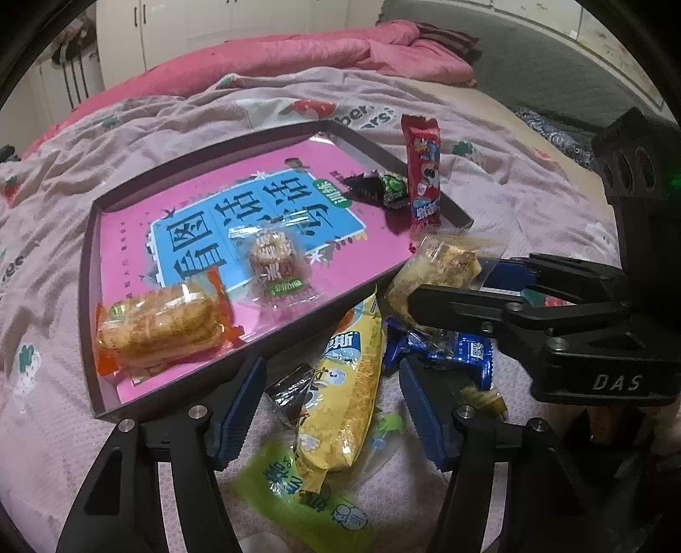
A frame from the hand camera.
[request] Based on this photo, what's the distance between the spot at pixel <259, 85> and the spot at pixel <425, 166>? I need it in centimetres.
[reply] 43.3 cm
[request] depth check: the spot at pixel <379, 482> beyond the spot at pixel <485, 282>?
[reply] no
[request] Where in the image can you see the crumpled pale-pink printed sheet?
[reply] <489, 191>
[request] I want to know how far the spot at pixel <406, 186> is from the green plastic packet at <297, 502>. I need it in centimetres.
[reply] 24.1 cm
